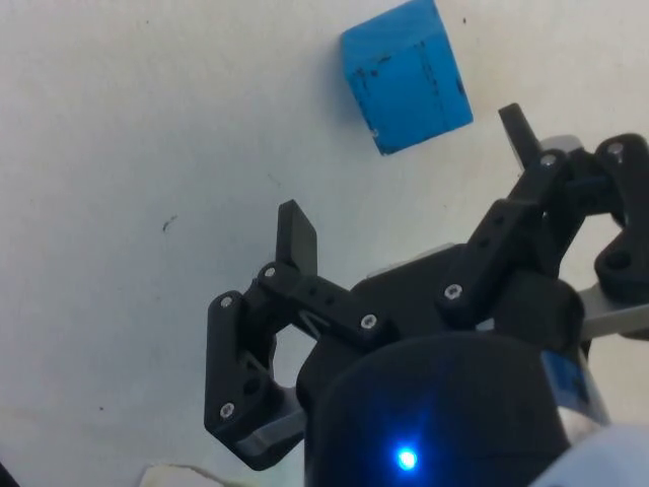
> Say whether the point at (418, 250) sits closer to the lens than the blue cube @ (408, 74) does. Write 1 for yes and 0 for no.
0
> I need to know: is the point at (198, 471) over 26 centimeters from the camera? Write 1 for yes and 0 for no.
1
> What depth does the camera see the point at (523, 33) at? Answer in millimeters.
327 millimeters.
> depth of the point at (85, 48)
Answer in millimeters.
331 millimeters.
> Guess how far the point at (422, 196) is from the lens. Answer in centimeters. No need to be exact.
39 centimeters.
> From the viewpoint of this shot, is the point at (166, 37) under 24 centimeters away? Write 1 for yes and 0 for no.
0
